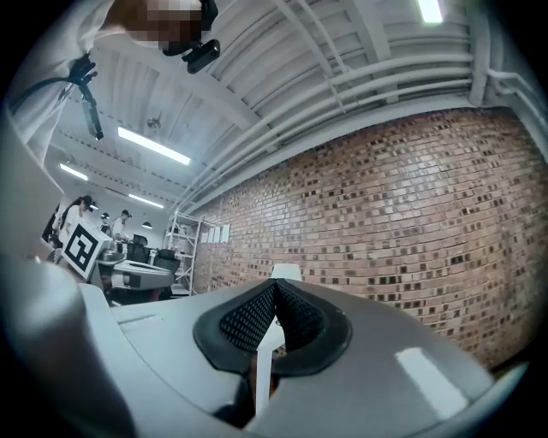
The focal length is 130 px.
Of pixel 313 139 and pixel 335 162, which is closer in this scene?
pixel 335 162

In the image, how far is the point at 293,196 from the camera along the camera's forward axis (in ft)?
4.50

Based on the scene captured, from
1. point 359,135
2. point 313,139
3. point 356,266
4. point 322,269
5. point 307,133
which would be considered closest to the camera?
point 356,266

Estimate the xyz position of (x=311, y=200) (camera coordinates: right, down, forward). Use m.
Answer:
(0.342, -0.151, 1.222)

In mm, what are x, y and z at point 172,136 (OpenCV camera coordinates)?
(-1882, -1456, 1764)

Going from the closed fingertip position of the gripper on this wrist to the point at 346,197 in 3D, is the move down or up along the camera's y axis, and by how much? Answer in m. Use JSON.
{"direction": "up", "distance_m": 0.214}

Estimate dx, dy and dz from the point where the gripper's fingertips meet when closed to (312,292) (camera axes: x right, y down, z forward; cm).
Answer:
(3.3, 0.0, -2.5)

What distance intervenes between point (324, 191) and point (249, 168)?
1444mm

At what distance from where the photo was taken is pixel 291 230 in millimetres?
1263

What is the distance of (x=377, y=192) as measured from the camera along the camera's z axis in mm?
857

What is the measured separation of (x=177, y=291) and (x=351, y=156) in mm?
3797

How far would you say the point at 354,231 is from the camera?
89.6 cm

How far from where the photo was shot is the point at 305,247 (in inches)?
44.13

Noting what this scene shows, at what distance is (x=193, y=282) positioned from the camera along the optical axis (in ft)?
7.81

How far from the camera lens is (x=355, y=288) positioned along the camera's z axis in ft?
2.52

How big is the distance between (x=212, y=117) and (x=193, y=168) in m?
1.61

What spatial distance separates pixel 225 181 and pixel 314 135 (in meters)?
2.00

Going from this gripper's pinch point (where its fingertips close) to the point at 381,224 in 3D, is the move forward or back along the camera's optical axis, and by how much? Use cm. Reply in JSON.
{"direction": "forward", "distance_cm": 67.9}

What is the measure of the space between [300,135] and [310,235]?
152.5 centimetres

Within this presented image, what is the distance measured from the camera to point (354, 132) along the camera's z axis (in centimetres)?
111.0

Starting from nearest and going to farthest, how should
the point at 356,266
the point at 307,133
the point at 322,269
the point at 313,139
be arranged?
the point at 356,266
the point at 322,269
the point at 313,139
the point at 307,133

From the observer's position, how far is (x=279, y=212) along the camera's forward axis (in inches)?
56.28

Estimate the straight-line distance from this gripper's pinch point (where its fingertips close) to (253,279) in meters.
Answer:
1.47

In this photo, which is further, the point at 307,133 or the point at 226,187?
the point at 226,187

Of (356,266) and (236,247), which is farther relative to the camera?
(236,247)

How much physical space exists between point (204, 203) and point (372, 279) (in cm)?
356.6

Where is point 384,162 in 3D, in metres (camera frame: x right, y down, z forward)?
(0.918, -0.460, 0.863)
